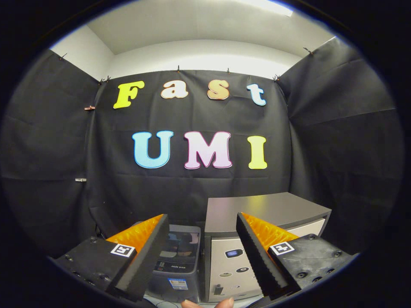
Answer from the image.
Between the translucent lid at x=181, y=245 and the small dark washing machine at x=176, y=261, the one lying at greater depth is the translucent lid.
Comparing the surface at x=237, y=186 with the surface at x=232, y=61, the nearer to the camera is the surface at x=237, y=186.
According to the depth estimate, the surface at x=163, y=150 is 98.9 centimeters from the camera.
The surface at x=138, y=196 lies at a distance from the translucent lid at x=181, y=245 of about 59.3 centimeters.
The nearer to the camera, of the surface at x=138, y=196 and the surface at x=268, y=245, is the surface at x=268, y=245.
